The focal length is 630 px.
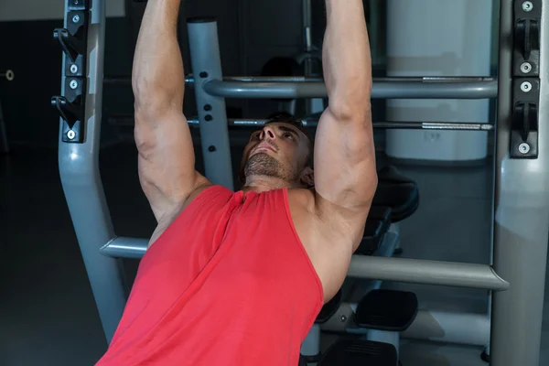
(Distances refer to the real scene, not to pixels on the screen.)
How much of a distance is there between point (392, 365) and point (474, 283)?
0.26 meters

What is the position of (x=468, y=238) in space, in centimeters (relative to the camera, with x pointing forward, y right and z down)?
(329, 101, 29)

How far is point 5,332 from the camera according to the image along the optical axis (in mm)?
2461

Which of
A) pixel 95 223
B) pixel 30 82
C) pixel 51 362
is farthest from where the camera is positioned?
pixel 30 82

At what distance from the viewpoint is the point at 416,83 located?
1.64 m

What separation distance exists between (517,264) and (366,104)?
1.56 feet

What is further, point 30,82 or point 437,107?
point 30,82

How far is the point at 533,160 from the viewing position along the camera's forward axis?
4.32 ft

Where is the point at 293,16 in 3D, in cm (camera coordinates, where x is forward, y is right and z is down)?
(574, 17, -152)

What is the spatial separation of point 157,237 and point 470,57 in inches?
140

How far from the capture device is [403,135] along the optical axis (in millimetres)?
4879

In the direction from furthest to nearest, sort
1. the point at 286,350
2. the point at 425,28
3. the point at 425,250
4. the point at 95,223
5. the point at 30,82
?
1. the point at 30,82
2. the point at 425,28
3. the point at 425,250
4. the point at 95,223
5. the point at 286,350

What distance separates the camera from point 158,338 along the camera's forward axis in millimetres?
1313

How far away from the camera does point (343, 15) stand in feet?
4.44

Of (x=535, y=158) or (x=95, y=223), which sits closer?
(x=535, y=158)

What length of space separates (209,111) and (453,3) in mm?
3017

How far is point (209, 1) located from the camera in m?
5.88

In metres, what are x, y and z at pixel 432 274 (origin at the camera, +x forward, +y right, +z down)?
(1.40, 0.35, 0.20)

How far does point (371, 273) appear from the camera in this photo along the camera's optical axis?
1446mm

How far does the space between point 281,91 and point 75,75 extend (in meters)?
0.55

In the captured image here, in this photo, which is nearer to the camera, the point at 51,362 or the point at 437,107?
the point at 51,362

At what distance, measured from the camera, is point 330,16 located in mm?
1372

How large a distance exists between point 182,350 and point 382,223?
1.16 meters
